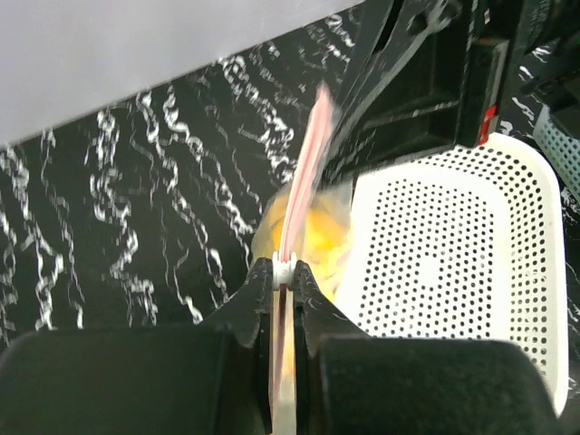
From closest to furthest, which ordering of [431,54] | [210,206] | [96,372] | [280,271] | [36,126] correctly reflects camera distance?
1. [96,372]
2. [280,271]
3. [431,54]
4. [210,206]
5. [36,126]

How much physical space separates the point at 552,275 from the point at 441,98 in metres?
0.33

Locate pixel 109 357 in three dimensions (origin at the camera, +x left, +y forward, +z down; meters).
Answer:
(0.017, 0.032, 0.012)

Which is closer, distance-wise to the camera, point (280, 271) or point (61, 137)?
point (280, 271)

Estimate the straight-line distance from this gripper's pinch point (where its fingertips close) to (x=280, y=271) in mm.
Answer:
15

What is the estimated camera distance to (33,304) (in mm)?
478

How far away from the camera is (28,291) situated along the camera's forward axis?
1.594 feet

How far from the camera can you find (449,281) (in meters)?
0.47

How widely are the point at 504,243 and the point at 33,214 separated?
686 mm

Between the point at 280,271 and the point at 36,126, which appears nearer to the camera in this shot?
the point at 280,271

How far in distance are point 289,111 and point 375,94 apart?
17.75 inches

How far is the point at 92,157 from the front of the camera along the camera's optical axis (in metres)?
0.56

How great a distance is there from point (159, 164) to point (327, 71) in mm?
327

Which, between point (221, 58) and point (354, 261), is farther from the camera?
point (221, 58)

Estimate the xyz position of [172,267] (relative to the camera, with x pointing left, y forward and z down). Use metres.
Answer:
(0.166, 0.493, 0.066)

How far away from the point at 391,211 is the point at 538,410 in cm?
49.7

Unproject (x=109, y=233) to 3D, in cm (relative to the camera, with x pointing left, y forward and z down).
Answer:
(26.7, 51.4, 1.8)

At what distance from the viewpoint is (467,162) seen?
50.0 cm

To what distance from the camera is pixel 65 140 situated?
0.58 metres

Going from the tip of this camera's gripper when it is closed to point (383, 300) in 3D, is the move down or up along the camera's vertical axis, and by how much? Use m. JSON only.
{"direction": "down", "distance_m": 0.085}

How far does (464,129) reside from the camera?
177 mm

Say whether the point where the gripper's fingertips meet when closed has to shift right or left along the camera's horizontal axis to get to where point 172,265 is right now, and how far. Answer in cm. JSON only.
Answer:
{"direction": "left", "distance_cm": 16.4}

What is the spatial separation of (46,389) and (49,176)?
642mm

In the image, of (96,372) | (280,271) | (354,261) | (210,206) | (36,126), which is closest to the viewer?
(96,372)

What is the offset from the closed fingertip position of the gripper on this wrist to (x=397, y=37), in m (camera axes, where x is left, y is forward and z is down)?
(-0.047, 0.001, -0.098)

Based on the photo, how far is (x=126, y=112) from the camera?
596 mm

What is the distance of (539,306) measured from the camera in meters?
0.40
